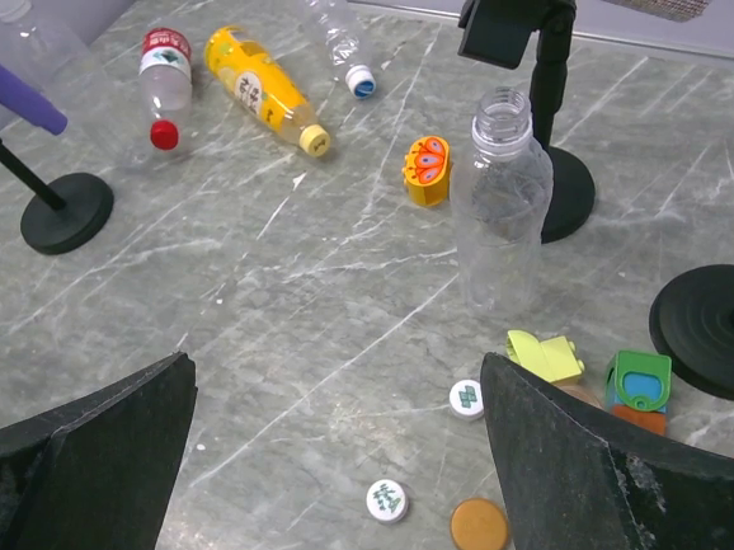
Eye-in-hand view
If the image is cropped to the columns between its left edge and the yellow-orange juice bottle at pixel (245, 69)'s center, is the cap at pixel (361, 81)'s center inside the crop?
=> no
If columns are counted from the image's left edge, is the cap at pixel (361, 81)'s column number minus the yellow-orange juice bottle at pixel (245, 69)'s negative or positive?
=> positive
